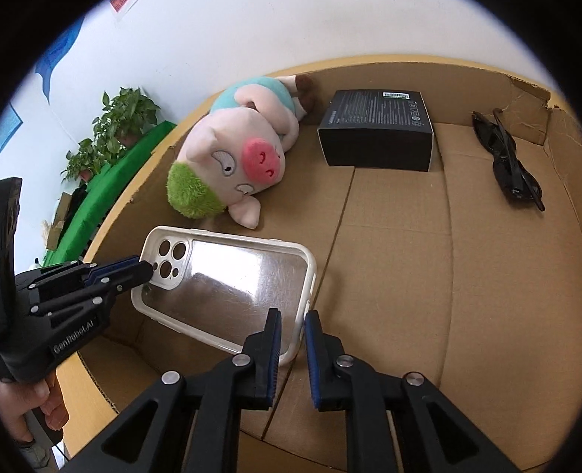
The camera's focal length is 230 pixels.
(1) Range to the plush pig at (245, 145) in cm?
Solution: Roughly 16.7 cm
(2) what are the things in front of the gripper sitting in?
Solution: an open cardboard box
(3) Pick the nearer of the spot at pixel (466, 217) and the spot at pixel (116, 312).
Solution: The spot at pixel (466, 217)
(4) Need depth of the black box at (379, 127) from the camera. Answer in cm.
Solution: Roughly 16.3 cm
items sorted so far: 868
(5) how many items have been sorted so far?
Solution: 868 items have been sorted so far.
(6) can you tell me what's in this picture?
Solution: a black gripper is reaching into a cardboard box at a clear phone case with a pale rim, with a plush pig, a black box and a pair of folded dark glasses also inside.
